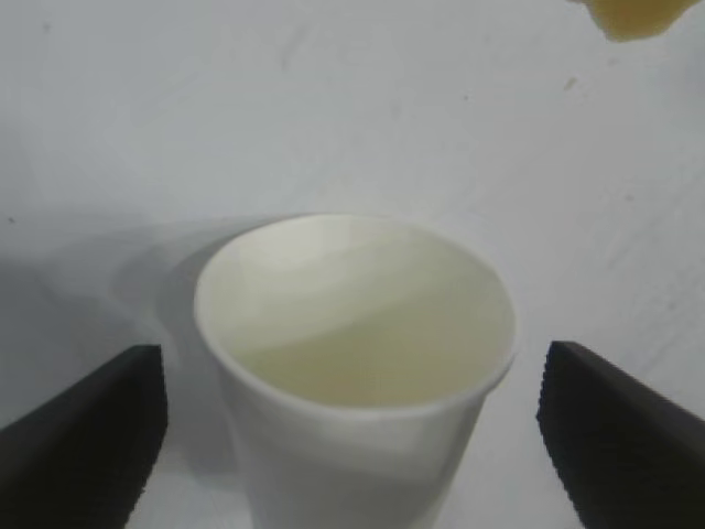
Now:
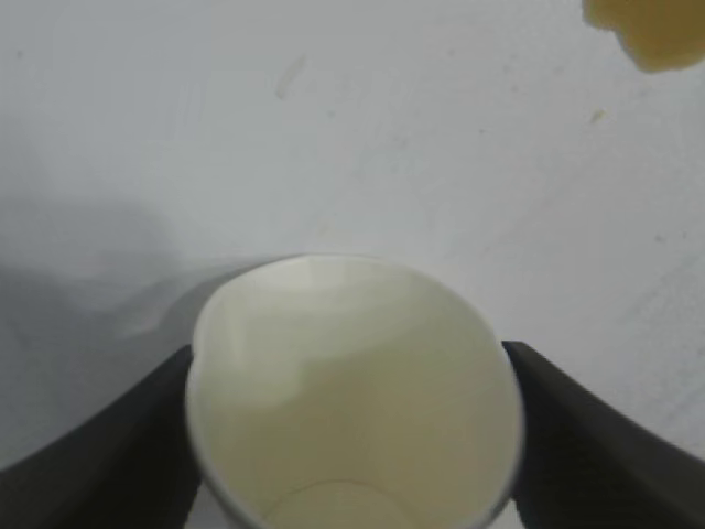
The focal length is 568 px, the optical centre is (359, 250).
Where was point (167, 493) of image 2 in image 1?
on the gripper
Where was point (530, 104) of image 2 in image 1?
[510, 72]
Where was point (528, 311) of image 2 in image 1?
[511, 266]
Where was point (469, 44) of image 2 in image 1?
[453, 17]
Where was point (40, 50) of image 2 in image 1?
[63, 26]
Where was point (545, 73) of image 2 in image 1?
[523, 43]
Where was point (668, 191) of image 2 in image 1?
[638, 152]
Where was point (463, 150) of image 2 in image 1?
[449, 116]
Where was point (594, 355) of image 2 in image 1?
[573, 307]
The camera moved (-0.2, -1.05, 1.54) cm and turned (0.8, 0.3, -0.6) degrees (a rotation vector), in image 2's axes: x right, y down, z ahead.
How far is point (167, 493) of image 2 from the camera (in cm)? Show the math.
Match in image 1: it moves with the camera, so can't triangulate
Depth by eye ~ 9.6 cm
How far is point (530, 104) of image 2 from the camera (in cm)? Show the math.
Match in image 1: (510, 72)
Lens distortion: small
Corrected for the turn = (510, 72) rotated by (-0.8, -0.3, 0.6) degrees = (508, 82)
Disparity in x = 508 - 530 = -22 px
Pixels from centre = 508 - 359 = 149 px
Depth = (focal length * move right - pixels from centre * move ahead) / disparity = (568 * (-0.2) - 149 * 1.54) / (-22) = (-113.6 - 229.46) / (-22) = -343.06 / (-22) = 15.6 cm
